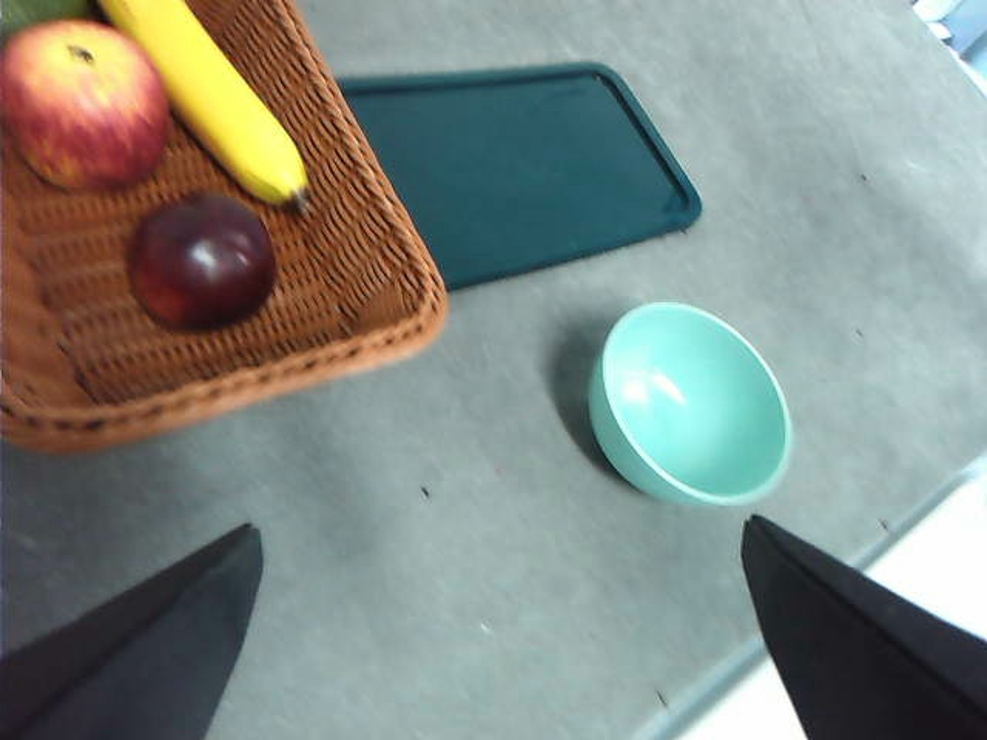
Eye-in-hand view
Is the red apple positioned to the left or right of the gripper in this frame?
left
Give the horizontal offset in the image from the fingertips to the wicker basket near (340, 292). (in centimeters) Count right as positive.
-9.0
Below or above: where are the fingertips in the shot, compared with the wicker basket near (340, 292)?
below
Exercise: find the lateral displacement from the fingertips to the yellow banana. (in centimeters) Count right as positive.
-15.1
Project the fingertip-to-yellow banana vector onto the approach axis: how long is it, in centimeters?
28.1
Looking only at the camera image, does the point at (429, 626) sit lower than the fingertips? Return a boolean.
true
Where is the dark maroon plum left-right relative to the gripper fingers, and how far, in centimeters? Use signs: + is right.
-12.8
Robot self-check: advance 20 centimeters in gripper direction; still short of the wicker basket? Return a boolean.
true
